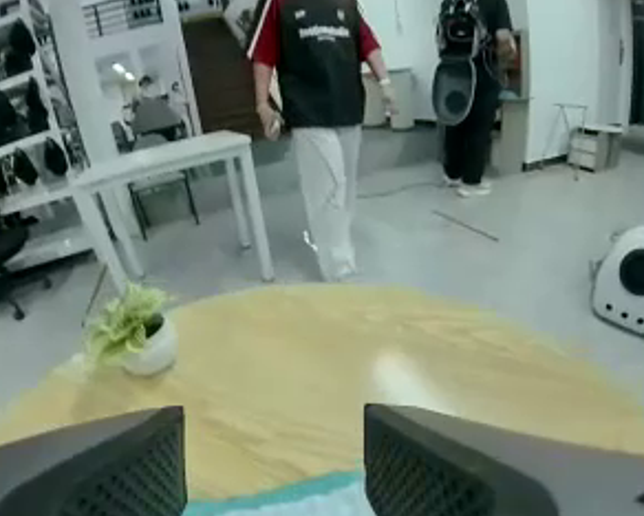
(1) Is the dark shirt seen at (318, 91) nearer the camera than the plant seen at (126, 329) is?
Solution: No
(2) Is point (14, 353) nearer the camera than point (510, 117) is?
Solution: Yes
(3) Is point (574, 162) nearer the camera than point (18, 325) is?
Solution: No
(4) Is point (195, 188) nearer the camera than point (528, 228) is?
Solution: No
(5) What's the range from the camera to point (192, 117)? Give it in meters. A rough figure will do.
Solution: 4.2 m
